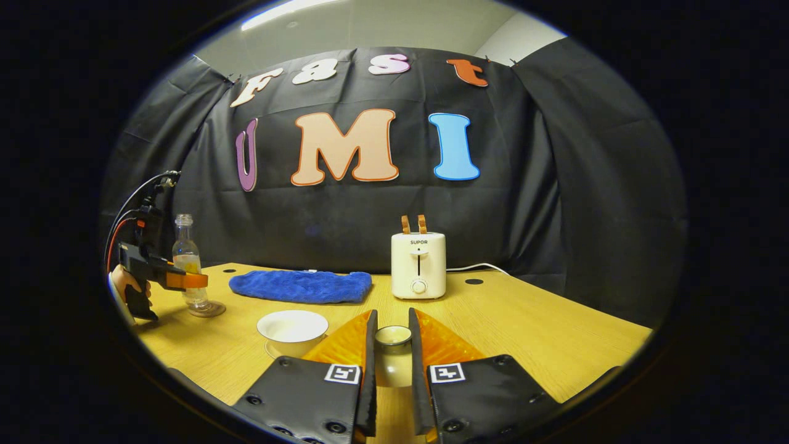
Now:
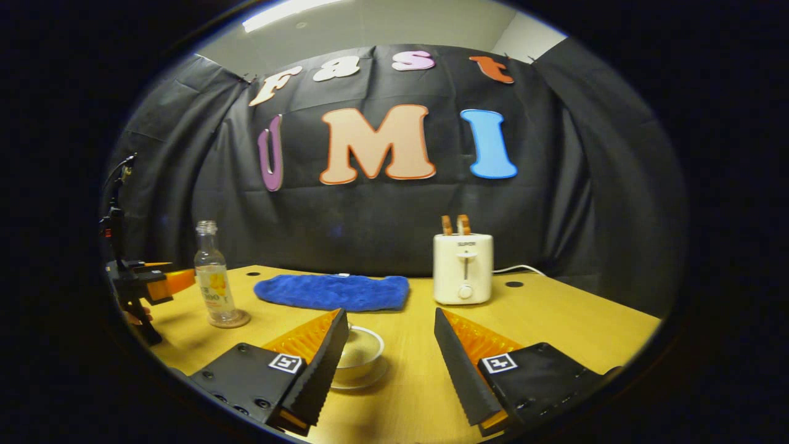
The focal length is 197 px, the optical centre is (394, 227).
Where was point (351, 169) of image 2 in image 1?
[319, 171]
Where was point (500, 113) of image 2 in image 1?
[468, 117]
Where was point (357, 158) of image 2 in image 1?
[326, 160]
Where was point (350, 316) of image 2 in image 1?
[313, 307]
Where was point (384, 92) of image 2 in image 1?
[357, 96]
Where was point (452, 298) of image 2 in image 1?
[407, 292]
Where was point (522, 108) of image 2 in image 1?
[492, 111]
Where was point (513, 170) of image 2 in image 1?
[475, 172]
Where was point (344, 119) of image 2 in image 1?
[316, 123]
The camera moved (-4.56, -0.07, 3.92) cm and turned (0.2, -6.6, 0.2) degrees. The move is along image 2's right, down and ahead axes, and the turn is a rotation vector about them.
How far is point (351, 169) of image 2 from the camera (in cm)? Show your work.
Match in image 1: (319, 171)
Lens distortion: too large to triangulate
Estimated depth ≈ 67.3 cm
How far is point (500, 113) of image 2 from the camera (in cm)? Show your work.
Match in image 1: (468, 117)
Lens distortion: too large to triangulate
Estimated depth ≈ 59.3 cm
